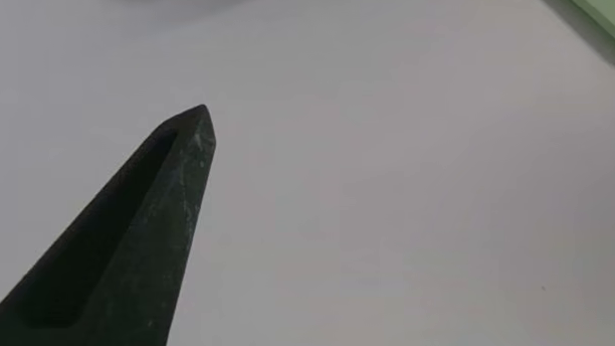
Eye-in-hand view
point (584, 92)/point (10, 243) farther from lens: point (10, 243)
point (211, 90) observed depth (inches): 15.1
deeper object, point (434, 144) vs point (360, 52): point (360, 52)
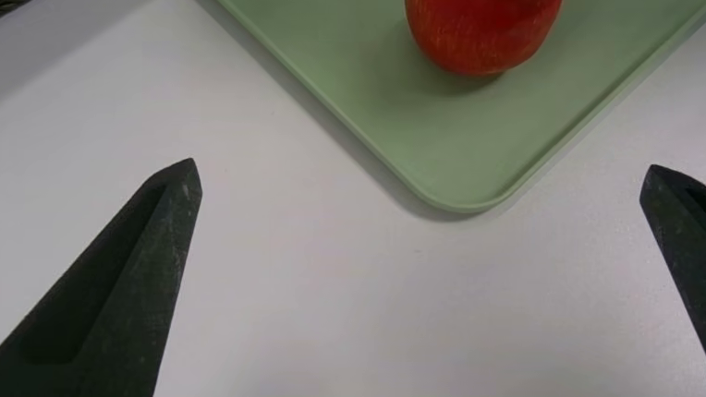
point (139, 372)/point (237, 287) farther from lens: point (237, 287)
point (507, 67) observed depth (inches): 11.9
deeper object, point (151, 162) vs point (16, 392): point (151, 162)
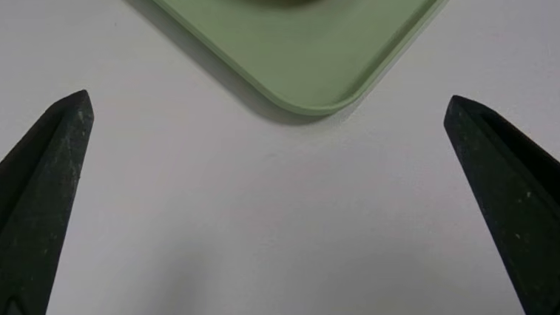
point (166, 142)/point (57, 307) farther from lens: point (166, 142)
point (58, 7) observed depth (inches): 9.3
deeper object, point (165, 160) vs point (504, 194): point (165, 160)
